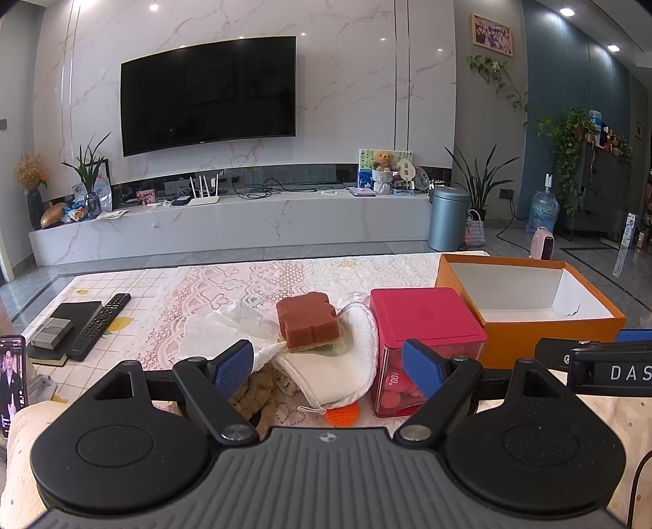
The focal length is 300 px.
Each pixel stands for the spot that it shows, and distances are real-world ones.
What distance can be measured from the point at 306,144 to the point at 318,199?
1.308ft

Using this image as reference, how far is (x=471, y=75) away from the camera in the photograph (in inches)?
68.02

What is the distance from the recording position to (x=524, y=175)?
6.882ft

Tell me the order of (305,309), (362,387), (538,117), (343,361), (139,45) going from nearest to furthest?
(362,387)
(343,361)
(305,309)
(139,45)
(538,117)

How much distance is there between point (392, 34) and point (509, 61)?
3.399 ft

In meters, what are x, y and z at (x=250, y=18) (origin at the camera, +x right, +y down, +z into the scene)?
(-0.488, -1.609, 1.382)

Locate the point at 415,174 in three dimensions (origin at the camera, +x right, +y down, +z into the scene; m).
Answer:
(0.600, -0.667, 1.940)

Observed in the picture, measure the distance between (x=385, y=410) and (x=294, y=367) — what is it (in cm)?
11.9

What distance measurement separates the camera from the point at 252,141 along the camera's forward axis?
1775 millimetres

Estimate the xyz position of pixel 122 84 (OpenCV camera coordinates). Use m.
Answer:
(-1.315, -1.210, 1.344)

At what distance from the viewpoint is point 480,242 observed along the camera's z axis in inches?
73.93

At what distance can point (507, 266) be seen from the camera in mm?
484

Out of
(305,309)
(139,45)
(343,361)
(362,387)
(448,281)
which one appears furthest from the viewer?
(139,45)

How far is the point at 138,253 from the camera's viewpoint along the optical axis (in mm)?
1729

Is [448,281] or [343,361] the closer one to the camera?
[343,361]

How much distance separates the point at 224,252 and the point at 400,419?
5.376 ft

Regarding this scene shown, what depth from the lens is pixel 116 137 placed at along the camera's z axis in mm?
1566

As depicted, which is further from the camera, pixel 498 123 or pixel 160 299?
pixel 498 123

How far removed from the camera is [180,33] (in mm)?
1338

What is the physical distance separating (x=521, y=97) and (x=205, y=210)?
2541 millimetres

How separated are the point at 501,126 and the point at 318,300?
92.51 inches

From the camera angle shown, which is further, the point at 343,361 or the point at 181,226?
the point at 181,226

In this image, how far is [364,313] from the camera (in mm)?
344
